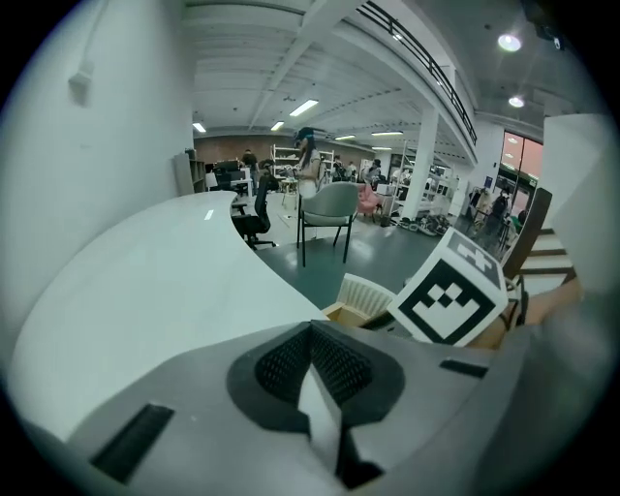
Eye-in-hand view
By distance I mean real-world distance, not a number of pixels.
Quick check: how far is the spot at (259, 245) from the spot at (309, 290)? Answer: Roughly 122 cm
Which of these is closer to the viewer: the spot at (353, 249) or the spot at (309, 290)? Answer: The spot at (309, 290)
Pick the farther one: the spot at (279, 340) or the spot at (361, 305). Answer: The spot at (361, 305)
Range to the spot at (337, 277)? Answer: Roughly 129 cm
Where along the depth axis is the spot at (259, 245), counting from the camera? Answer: Roughly 205 cm
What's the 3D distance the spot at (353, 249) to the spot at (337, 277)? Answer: Roughly 58 cm
